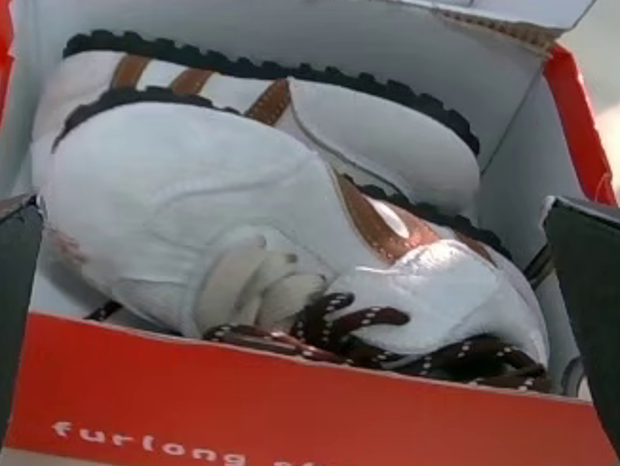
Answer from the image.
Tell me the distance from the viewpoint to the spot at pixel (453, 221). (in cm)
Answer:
24.3 centimeters
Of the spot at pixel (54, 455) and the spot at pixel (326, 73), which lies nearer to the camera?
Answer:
The spot at pixel (54, 455)
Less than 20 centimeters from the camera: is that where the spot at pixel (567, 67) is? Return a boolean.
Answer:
False
